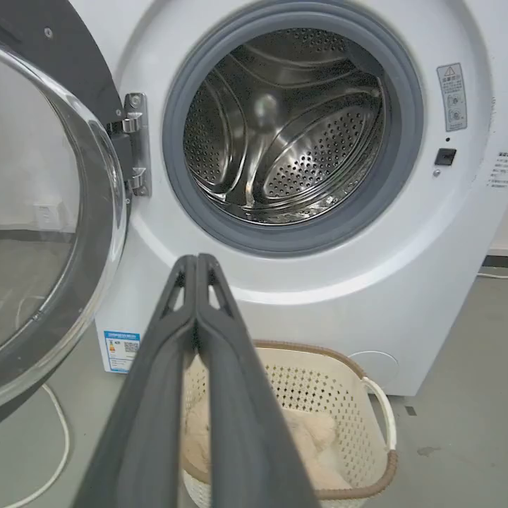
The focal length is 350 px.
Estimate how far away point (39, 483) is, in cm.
53.5
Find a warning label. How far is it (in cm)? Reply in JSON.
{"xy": [451, 71], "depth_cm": 39.3}
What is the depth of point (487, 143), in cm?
40.9
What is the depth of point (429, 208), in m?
0.48
